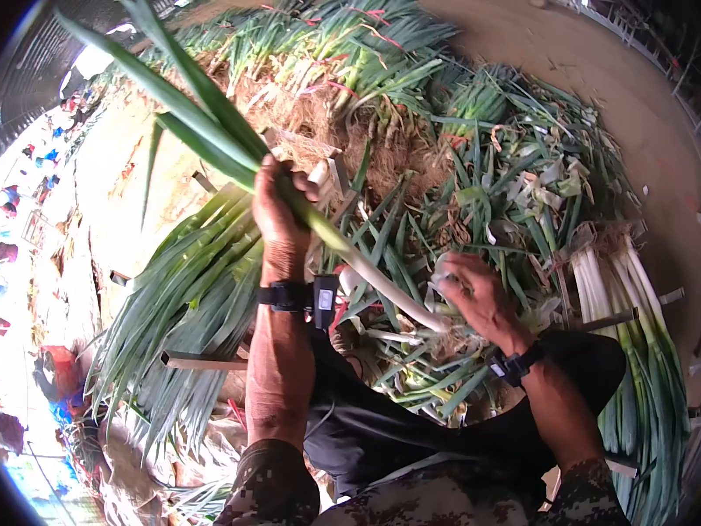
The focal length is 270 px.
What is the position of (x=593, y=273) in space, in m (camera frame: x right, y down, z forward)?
(0.632, 0.030, 0.488)

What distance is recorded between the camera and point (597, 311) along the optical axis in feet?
1.50

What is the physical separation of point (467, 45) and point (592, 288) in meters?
1.88

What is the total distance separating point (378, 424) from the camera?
36.4cm

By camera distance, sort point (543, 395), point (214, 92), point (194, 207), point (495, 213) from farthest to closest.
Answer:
point (194, 207), point (495, 213), point (214, 92), point (543, 395)

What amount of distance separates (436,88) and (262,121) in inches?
35.23

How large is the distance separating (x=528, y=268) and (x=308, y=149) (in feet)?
2.54

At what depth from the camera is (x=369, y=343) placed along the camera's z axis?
792 mm

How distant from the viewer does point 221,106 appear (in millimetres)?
288

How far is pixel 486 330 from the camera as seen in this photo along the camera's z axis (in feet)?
1.04

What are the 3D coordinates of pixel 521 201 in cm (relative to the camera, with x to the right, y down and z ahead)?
(57.4, -20.9, 75.6)

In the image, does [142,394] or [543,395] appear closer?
[543,395]

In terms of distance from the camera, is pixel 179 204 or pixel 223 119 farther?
pixel 179 204

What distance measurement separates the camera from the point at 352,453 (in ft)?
1.16

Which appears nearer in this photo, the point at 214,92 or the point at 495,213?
the point at 214,92

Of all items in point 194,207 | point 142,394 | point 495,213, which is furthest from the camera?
point 194,207

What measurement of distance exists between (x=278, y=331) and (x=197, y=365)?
1.264ft

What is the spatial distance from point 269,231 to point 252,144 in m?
0.12

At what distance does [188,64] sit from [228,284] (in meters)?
0.46

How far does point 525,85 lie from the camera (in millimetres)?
1054

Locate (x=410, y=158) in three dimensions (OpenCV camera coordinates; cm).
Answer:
(23.8, -41.9, 100.4)

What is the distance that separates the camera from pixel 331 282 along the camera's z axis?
358mm

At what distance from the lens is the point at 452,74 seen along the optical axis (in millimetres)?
1119
